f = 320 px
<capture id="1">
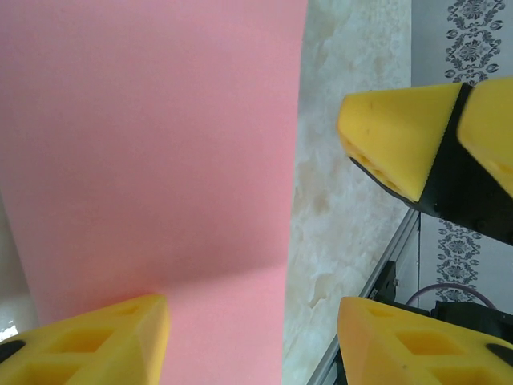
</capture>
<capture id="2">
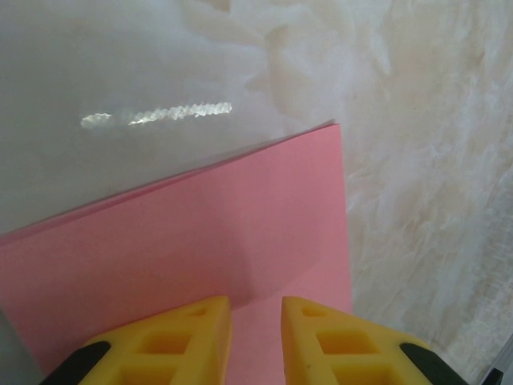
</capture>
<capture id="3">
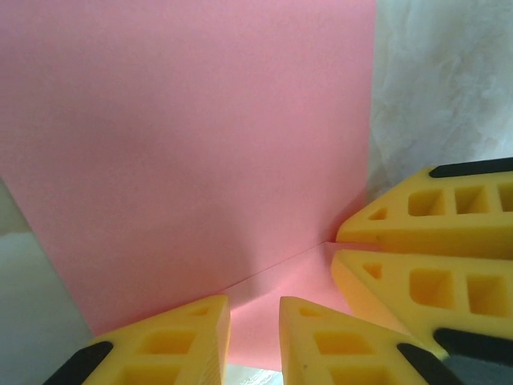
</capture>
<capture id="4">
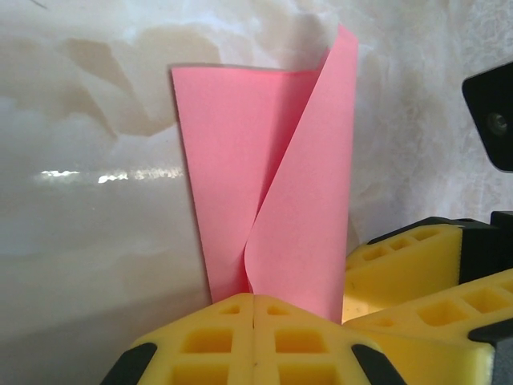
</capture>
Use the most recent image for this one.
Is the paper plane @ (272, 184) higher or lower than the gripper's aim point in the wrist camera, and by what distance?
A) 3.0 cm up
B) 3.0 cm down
A
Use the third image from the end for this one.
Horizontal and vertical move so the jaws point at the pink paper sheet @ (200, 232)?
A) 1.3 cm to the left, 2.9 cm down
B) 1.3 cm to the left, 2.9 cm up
B
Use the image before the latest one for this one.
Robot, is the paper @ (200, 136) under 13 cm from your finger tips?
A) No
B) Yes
B
